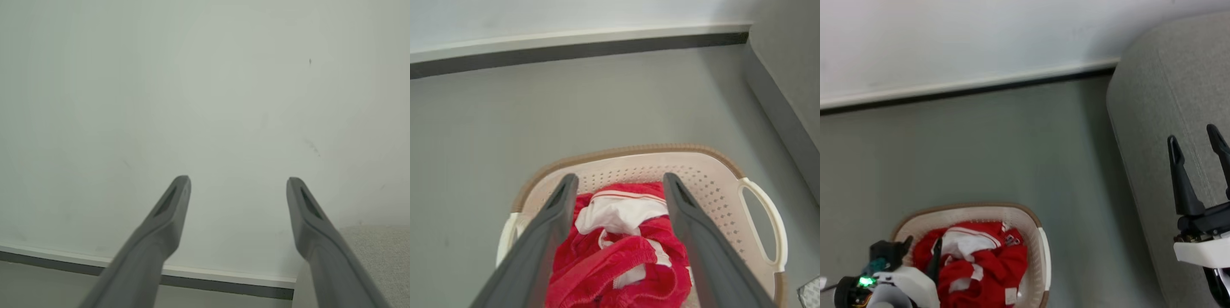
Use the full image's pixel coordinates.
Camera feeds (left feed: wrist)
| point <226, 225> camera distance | 59 centimeters |
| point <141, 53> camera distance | 52 centimeters |
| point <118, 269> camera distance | 7 centimeters |
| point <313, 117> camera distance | 46 centimeters |
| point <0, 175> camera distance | 72 centimeters |
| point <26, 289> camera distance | 72 centimeters |
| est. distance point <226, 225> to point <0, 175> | 62 centimeters |
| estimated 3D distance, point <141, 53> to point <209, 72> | 14 centimeters |
